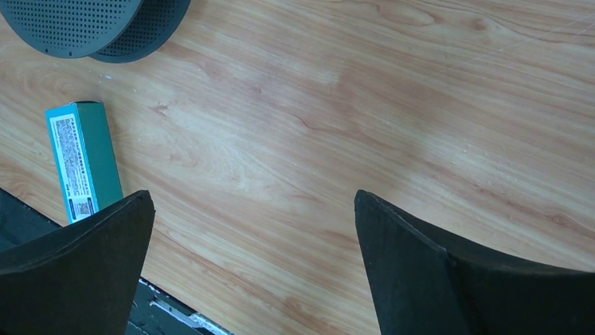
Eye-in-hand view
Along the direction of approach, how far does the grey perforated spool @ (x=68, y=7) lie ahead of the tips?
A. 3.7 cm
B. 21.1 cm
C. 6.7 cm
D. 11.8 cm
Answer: B
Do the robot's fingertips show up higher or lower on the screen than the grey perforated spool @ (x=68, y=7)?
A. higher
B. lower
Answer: B
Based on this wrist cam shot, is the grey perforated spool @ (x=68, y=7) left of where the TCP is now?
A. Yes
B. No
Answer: A
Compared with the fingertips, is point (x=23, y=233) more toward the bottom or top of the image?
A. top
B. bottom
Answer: B
